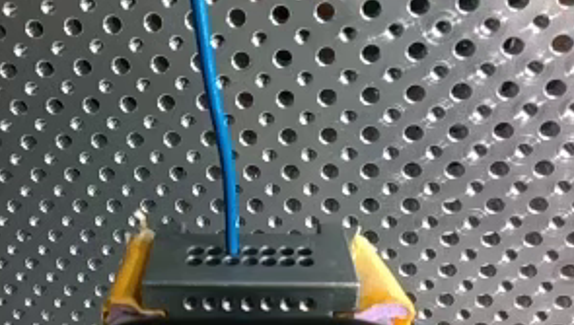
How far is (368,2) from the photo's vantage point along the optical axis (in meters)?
0.267

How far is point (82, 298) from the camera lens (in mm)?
355

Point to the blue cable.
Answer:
(211, 88)

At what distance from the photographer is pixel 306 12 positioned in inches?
10.49

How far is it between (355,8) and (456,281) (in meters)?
0.158

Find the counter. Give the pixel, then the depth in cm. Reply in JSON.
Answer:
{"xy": [458, 117], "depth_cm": 28.3}

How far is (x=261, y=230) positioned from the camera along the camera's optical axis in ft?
1.055

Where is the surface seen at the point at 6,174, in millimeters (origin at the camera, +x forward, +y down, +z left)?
(321, 7, 158)

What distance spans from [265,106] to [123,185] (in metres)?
0.093

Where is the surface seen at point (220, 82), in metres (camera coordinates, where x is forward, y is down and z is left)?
(0.286, -0.039, 0.032)

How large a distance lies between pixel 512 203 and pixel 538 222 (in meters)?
0.017

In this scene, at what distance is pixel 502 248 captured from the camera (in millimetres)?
313

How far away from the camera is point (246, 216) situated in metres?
0.318

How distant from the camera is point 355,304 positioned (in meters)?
0.108

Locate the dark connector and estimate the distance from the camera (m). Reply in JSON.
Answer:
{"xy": [250, 290], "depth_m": 0.103}

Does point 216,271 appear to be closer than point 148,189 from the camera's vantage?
Yes

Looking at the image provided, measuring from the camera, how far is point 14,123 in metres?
0.303

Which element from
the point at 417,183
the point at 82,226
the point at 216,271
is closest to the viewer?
the point at 216,271

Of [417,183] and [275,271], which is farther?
[417,183]

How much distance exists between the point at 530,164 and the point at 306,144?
10.6 centimetres
